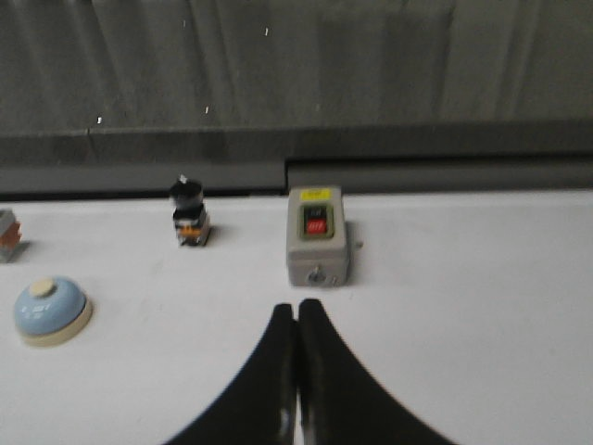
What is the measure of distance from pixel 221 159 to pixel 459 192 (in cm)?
29.2

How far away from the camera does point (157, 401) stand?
0.357 meters

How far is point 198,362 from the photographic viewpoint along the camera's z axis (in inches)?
15.11

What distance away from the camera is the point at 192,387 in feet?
1.203

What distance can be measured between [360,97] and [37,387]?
449 mm

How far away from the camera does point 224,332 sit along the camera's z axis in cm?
40.9

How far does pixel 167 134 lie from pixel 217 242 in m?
0.135

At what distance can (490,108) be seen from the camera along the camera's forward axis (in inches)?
20.43

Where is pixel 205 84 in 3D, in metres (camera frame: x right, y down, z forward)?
(-0.120, -0.173, 0.623)

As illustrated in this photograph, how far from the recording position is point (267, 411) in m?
0.068

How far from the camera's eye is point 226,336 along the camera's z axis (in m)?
0.405

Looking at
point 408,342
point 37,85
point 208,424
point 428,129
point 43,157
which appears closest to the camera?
point 208,424

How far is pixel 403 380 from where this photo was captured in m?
0.361

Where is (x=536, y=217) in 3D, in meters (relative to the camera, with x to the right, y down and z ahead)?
(0.273, 0.006, 0.518)

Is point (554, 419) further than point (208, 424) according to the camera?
Yes

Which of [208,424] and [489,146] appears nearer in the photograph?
[208,424]

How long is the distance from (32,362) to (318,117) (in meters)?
0.370

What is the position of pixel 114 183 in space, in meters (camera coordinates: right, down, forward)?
(-0.226, -0.036, 0.578)

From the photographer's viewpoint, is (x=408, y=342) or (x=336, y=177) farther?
(x=336, y=177)

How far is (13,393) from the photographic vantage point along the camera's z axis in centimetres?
36.6

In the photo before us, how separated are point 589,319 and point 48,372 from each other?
463 mm

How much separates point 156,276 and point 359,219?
0.232 meters

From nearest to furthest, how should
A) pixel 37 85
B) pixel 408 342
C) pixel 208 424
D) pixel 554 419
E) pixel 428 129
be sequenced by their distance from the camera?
pixel 208 424 < pixel 554 419 < pixel 408 342 < pixel 428 129 < pixel 37 85
